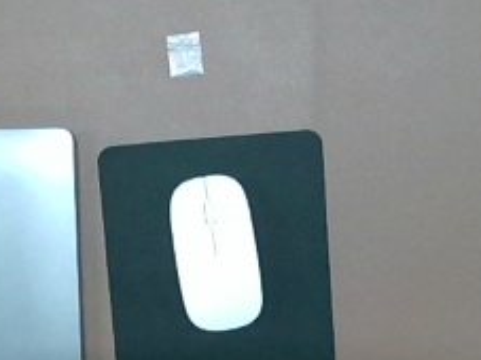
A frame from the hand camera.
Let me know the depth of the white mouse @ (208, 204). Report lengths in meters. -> 0.599 meters.
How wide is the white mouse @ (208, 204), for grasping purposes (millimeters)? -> 57 millimeters.
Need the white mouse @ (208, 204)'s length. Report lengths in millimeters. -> 114 millimeters.
